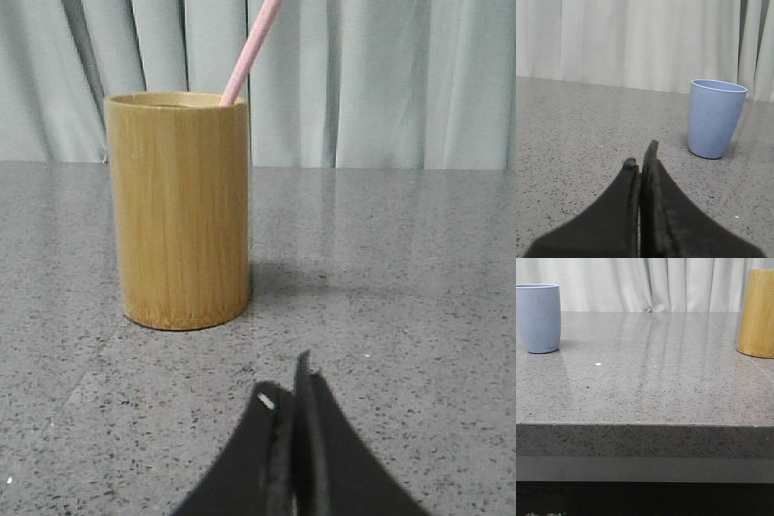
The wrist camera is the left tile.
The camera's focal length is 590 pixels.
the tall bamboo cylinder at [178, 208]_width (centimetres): 7.6
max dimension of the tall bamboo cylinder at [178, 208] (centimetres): 15.0
